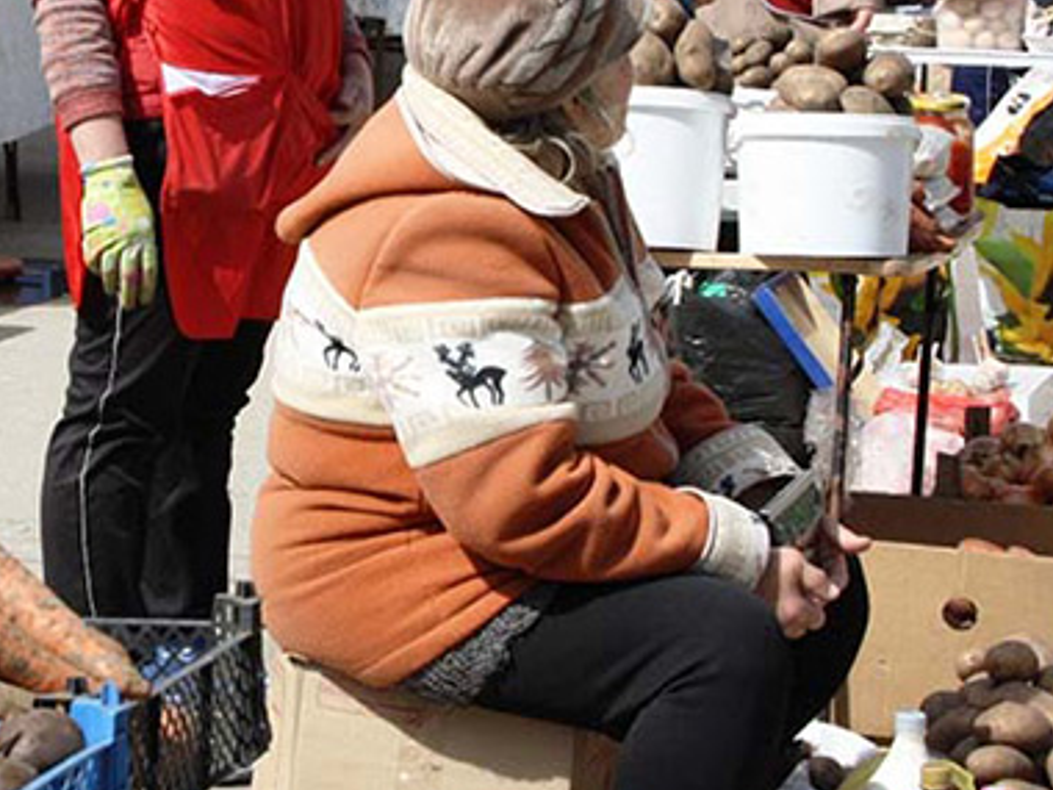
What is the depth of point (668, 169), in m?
5.10
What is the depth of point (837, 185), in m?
5.02
